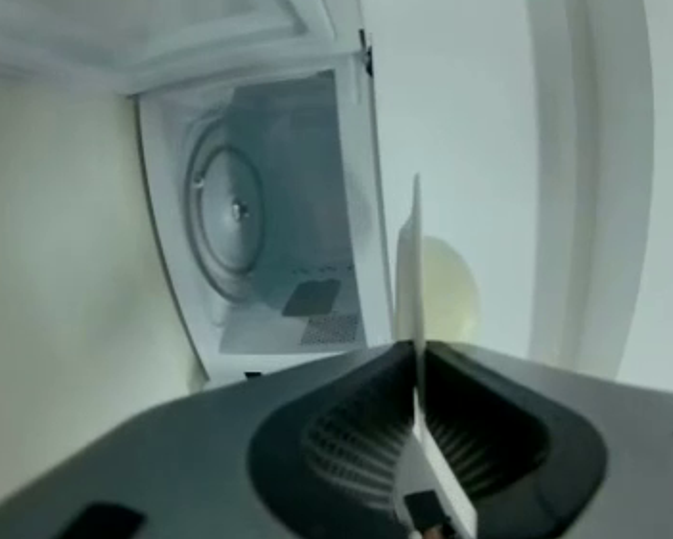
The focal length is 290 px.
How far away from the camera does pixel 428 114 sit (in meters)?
0.46

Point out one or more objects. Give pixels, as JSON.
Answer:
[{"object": "food", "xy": [443, 286]}, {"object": "plate", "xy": [418, 257]}]

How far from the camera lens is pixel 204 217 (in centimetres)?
33.9

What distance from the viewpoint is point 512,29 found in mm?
354

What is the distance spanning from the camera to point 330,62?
21.1cm

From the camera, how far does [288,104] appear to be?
438mm

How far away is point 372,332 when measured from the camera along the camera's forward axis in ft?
1.00

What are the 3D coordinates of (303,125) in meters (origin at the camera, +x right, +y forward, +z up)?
(-0.064, 0.453, 0.234)

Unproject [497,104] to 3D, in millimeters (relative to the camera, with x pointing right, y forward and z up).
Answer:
(292, 422, 306)

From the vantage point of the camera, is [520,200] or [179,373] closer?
[179,373]

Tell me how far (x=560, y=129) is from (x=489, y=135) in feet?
0.54

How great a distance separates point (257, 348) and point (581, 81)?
0.73 metres

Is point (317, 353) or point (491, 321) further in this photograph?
point (491, 321)

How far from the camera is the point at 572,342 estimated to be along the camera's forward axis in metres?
0.61

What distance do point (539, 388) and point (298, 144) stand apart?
485mm

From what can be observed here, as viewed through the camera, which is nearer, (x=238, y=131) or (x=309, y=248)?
(x=238, y=131)

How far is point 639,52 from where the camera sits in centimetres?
21.7

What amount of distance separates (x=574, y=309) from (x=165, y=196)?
832mm
